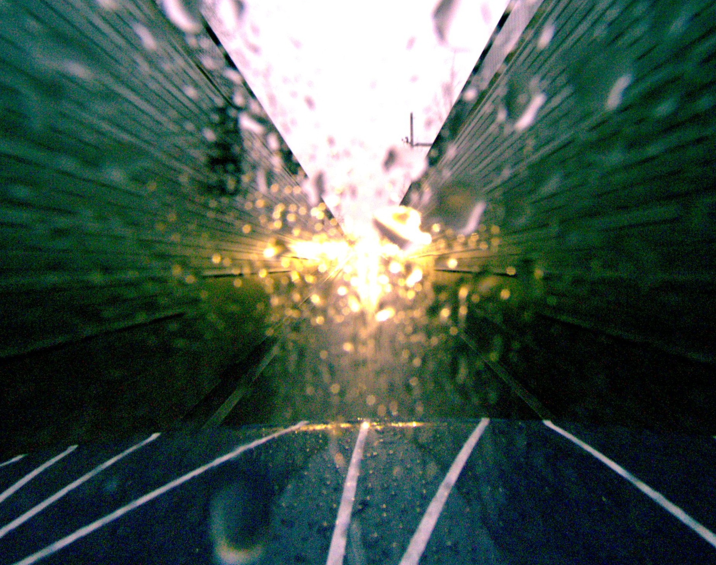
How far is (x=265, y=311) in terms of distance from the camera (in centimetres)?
859

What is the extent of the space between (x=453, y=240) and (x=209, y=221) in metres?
5.79

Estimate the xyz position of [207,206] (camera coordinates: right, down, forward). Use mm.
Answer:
(-2413, -1229, 5626)

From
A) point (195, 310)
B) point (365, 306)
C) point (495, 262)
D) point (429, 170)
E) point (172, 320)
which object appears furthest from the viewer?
point (429, 170)

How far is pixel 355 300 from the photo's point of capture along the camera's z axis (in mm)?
9840

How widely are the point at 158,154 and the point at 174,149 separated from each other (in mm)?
390

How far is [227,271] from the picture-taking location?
6733 millimetres

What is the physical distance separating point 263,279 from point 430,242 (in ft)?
19.7

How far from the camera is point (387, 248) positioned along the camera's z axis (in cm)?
3917

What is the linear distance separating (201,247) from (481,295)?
514 cm

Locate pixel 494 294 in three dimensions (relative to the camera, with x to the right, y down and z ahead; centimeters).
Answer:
(240, 21, 617)

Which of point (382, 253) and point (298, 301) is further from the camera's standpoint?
point (382, 253)

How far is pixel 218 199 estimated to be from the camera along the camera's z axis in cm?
561

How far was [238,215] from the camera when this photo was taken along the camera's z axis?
7235mm

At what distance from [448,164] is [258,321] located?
20.3 ft

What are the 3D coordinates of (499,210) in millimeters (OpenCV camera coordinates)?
(2353, -1189, 5685)

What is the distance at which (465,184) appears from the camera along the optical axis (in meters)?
7.57

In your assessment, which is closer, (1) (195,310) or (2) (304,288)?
(1) (195,310)

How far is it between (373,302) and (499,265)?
3.99 meters

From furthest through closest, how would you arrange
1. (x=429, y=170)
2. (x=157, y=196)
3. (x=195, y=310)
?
(x=429, y=170), (x=195, y=310), (x=157, y=196)

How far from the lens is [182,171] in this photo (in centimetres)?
496

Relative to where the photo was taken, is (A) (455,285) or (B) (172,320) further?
(A) (455,285)

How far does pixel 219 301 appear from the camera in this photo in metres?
6.35
